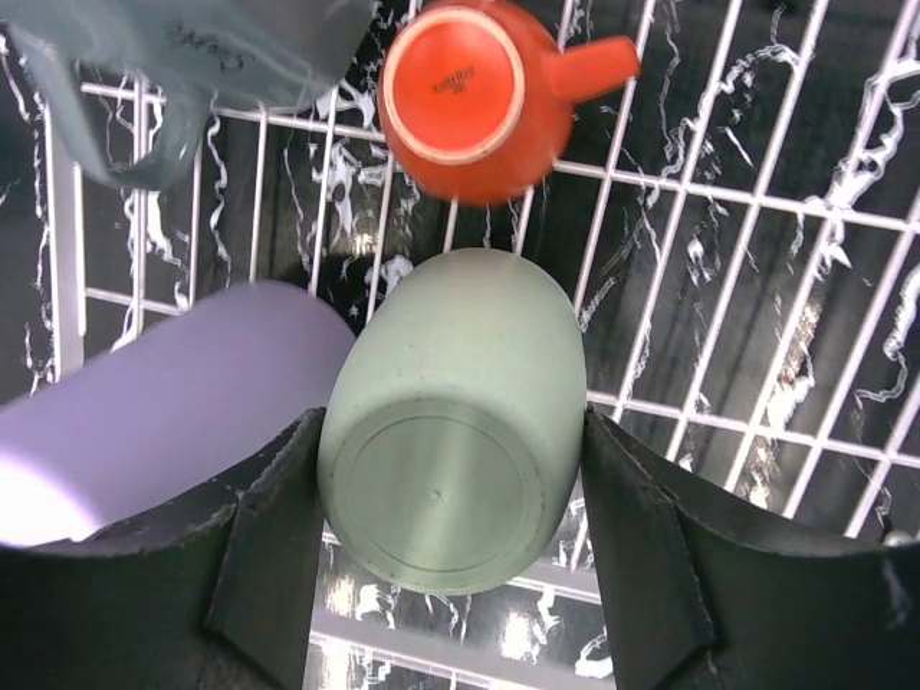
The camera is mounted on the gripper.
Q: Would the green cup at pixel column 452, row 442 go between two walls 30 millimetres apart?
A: no
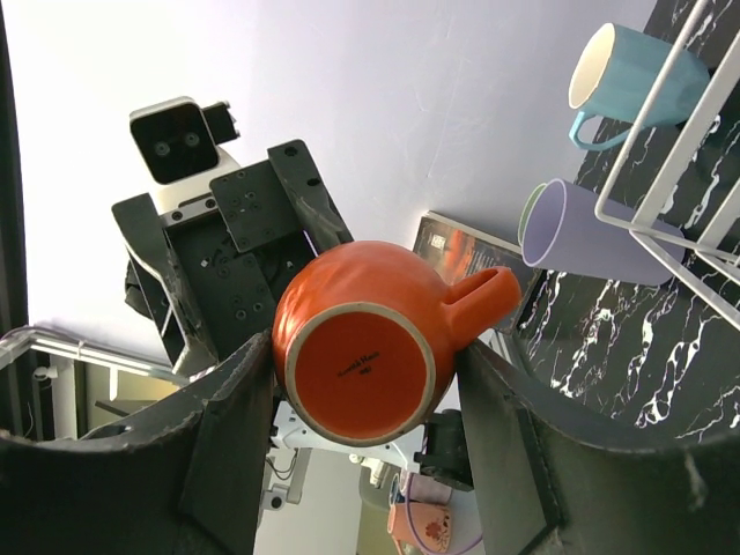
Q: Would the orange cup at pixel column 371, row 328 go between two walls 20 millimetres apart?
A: no
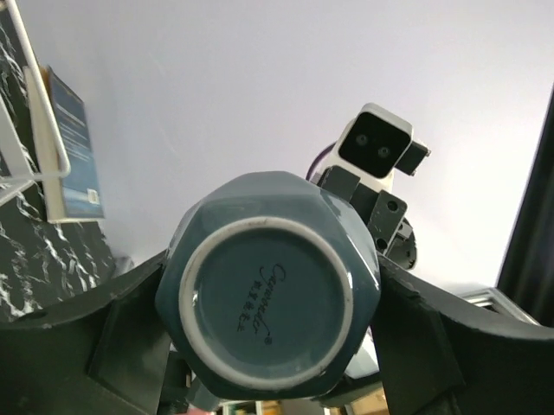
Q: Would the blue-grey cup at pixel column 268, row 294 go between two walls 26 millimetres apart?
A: no
